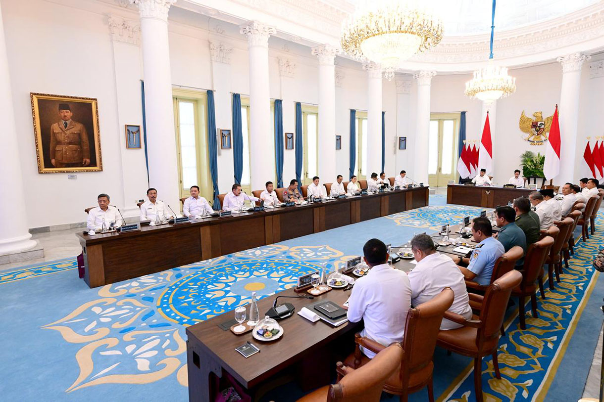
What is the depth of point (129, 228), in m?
4.984
